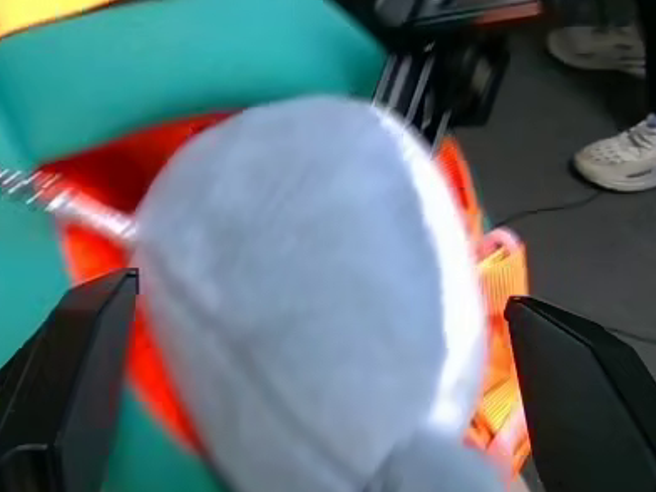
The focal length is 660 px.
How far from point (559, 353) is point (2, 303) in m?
0.100

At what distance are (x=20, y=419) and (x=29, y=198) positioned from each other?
0.197 ft

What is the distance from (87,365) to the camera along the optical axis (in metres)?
0.090

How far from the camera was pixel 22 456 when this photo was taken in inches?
2.93

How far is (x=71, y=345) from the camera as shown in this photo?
0.092 meters

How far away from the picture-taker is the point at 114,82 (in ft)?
0.446

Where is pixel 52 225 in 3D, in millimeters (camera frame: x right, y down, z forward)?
(-54, -4, 126)

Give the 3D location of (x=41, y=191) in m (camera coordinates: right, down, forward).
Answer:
(-0.056, -0.011, 0.126)

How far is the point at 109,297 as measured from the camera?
0.347 feet

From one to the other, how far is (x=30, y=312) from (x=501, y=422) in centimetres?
18.0

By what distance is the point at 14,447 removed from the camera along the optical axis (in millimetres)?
74

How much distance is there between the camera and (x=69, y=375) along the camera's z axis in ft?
0.283

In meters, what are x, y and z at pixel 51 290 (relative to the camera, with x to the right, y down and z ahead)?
(-0.054, 0.009, 0.124)

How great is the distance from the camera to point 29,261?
124 mm

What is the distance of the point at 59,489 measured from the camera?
0.077 meters
